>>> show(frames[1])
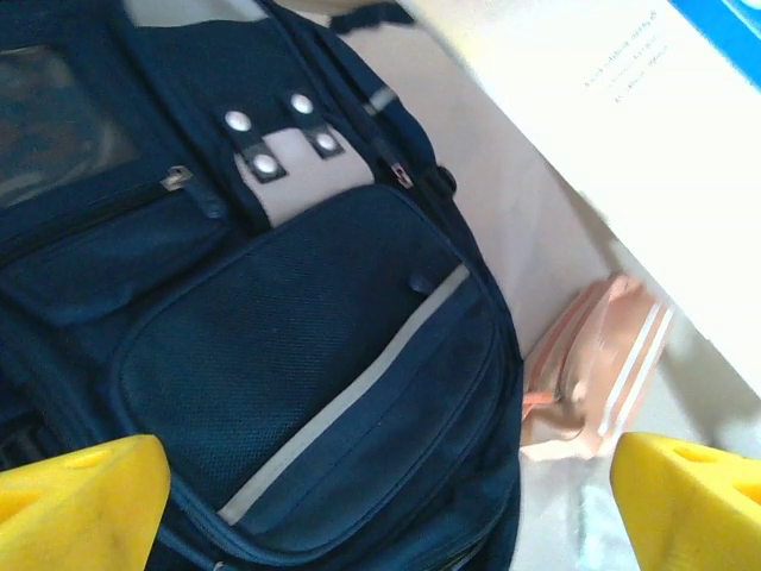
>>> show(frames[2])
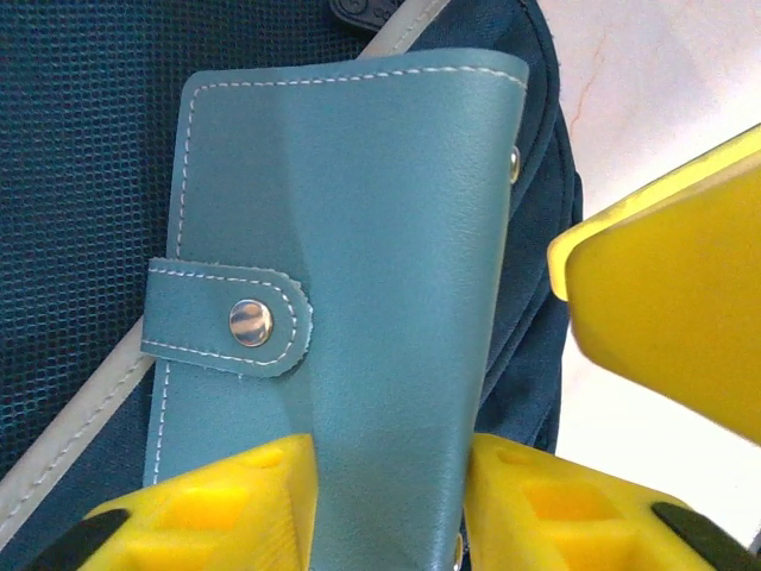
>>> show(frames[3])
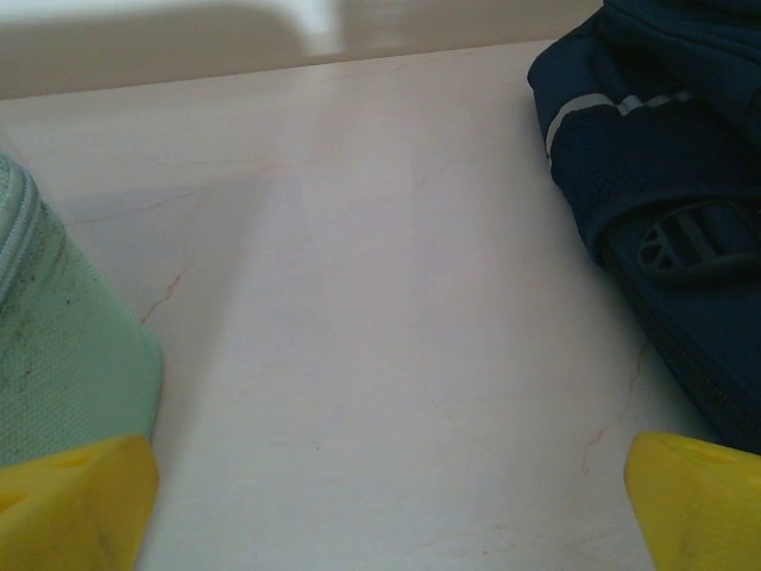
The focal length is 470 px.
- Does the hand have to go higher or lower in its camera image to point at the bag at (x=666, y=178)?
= up
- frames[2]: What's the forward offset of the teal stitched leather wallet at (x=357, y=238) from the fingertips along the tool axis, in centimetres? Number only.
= 1.2
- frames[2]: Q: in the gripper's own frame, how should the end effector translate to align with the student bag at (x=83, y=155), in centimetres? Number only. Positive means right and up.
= [-7.4, 5.2]
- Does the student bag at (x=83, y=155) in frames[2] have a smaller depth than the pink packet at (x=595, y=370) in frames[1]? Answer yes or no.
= Yes.
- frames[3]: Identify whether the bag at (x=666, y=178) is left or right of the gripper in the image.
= right
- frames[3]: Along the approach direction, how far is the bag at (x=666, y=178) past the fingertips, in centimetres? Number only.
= 11.3
